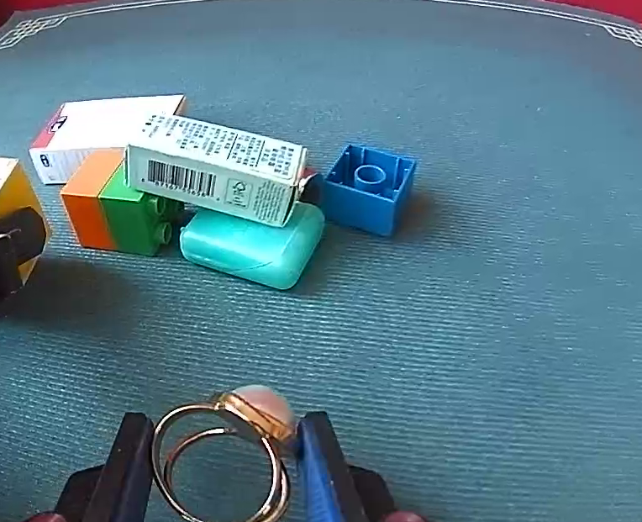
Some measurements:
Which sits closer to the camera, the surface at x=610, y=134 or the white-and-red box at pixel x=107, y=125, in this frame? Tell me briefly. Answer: Going with the white-and-red box at pixel x=107, y=125.
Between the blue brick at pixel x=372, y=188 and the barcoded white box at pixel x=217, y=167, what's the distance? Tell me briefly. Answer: 6.5 cm or so.
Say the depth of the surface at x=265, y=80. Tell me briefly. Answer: Estimated at 32.0 cm.
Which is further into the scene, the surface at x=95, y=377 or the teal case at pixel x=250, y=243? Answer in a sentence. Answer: The teal case at pixel x=250, y=243, it's more distant.
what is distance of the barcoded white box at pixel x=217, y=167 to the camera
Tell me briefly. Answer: Approximately 17.7 cm.
